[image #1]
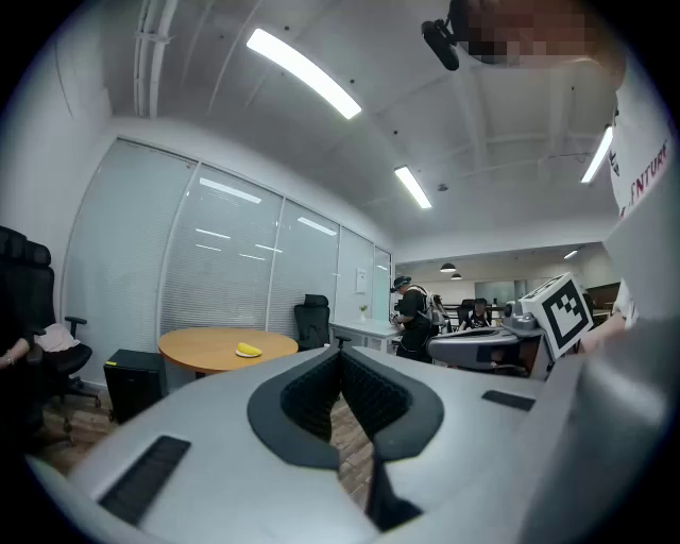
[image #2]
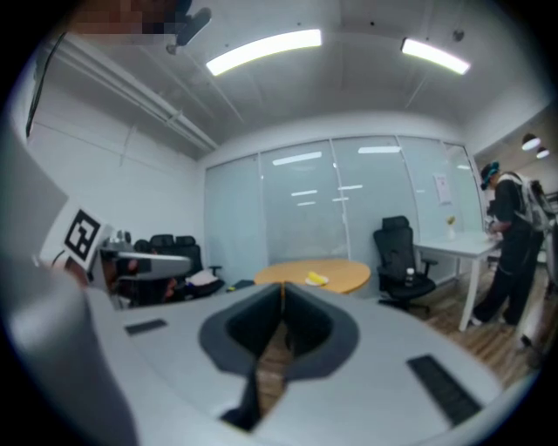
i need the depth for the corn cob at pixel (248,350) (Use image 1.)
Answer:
0.79 m
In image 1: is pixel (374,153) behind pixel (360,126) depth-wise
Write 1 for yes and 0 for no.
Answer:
1
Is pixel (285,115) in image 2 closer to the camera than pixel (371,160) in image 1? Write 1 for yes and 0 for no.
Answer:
1
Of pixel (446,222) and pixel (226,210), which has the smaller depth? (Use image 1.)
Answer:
Pixel (226,210)
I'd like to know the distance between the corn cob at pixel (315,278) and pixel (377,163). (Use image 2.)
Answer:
1.70 m
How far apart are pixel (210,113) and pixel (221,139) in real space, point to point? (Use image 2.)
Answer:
0.65 m
